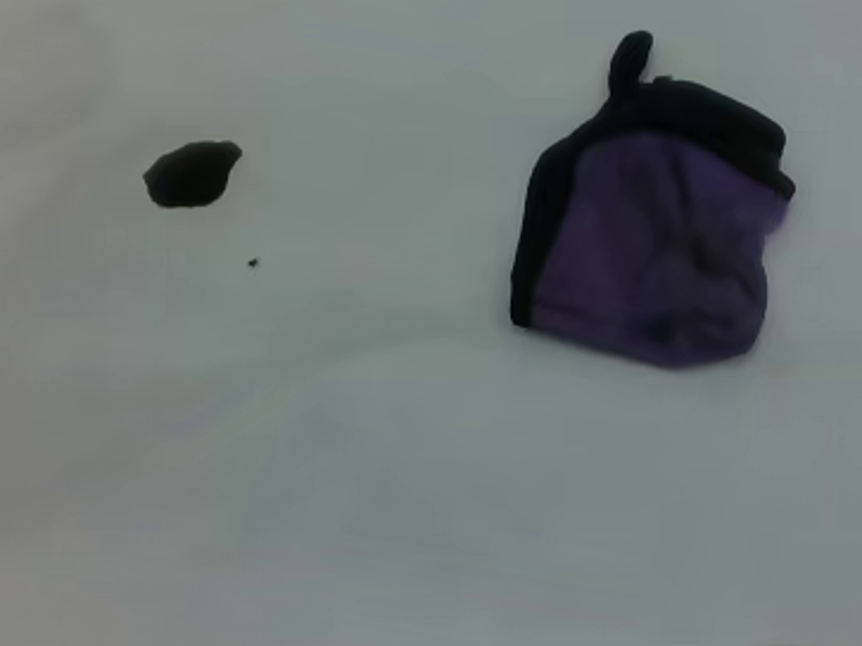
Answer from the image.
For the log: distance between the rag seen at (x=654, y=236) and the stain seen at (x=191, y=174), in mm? 201mm
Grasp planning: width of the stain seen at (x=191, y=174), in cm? 3.7cm
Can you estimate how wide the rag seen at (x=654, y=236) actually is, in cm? 10.1cm
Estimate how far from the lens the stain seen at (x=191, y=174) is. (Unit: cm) 61.7cm
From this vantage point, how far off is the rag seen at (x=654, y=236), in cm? 56.3cm
